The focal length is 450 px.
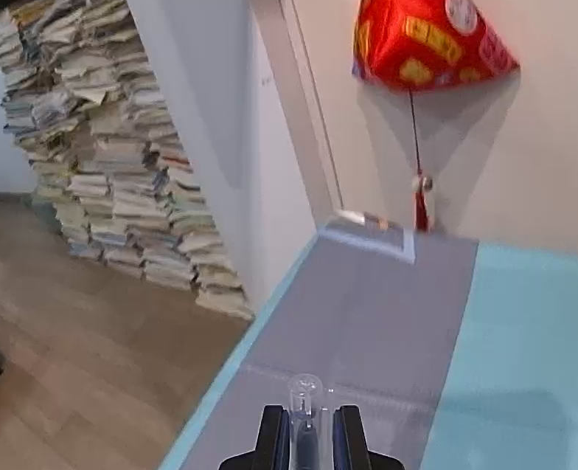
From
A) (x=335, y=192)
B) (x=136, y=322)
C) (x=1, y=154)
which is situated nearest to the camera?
(x=335, y=192)

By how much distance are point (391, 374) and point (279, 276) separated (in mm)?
570

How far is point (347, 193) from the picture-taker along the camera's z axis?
0.751 metres

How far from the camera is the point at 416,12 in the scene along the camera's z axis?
0.395 m

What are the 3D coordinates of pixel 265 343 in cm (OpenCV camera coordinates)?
(-2.1, 9.3, 38.4)

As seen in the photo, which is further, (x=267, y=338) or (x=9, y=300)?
(x=9, y=300)

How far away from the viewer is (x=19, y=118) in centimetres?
120.5

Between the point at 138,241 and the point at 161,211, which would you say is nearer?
the point at 161,211

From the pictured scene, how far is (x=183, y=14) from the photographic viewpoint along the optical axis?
1.938 feet

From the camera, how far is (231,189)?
0.793 m

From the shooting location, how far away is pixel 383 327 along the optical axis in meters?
0.365

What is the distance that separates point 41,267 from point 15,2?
1.651 metres

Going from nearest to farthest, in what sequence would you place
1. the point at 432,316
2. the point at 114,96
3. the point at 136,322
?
1. the point at 432,316
2. the point at 114,96
3. the point at 136,322

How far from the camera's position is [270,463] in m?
0.089

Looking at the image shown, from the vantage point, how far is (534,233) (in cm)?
60.1

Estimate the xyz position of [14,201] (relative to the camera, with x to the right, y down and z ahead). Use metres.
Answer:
(-1.687, -0.260, 2.439)

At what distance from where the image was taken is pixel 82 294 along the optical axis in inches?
57.04

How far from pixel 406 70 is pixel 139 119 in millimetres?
641

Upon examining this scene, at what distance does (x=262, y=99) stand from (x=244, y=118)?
0.169 ft

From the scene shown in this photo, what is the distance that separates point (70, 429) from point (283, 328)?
0.932 m

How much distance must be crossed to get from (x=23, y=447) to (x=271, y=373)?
1.055m

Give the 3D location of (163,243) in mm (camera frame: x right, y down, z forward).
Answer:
(-344, 17, 1215)

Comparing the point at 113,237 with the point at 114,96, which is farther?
the point at 113,237
